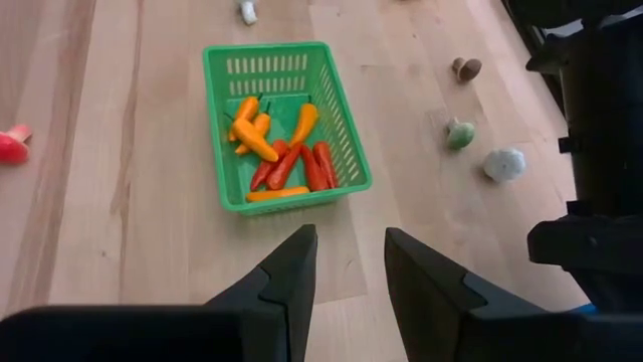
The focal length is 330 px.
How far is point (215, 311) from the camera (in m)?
0.035
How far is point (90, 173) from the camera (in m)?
0.271
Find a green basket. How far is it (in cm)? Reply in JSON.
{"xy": [286, 71], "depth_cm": 31.5}
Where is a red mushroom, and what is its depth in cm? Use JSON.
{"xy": [14, 150], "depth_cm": 25.2}
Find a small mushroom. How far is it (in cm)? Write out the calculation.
Location: (460, 130)
Opposite edges: (448, 133), (474, 133)
Span in the image = 474 - 448 = 26 px
Physical span ≈ 2.6 cm
Depth = focal length × physical span / span in the image = 330 × 2.6 / 26 = 33.0 cm
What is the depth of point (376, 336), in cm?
25.8
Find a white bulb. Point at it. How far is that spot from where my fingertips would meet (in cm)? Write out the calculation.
Where the fingertips would meet: pixel (356, 238), depth ≈ 10.9 cm
White bulb: pixel (505, 164), depth ≈ 32.4 cm
Forward = object depth - fingertip depth = 32.4 - 10.9 = 21.5 cm
Right of the fingertips ≈ 17.0 cm
Down from the fingertips ≈ -3.7 cm
Straight-line distance = √(forward² + right² + down²) = √(21.5² + 17.0² + (-3.7)²) = 27.7 cm
